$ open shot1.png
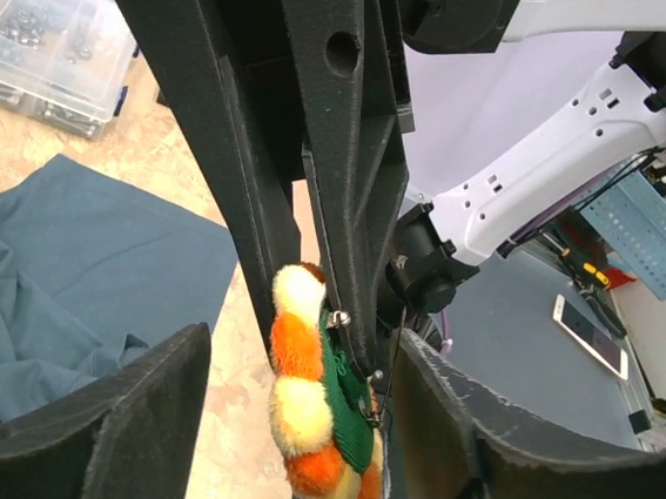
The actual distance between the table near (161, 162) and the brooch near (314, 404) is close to 49.5cm.
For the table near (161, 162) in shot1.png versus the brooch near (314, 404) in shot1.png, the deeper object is the table.
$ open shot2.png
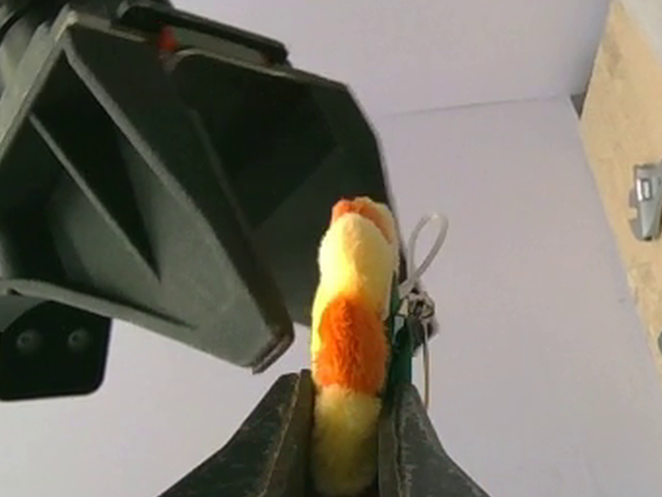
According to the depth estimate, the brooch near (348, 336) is 13.0cm from the camera.
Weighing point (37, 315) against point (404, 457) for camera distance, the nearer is point (404, 457).
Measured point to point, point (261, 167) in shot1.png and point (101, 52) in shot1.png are 50.0cm apart.
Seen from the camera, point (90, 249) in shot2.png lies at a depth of 20.6cm.
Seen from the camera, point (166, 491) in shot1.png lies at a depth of 10.4cm.
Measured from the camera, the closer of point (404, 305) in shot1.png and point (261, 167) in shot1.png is point (261, 167) in shot1.png.
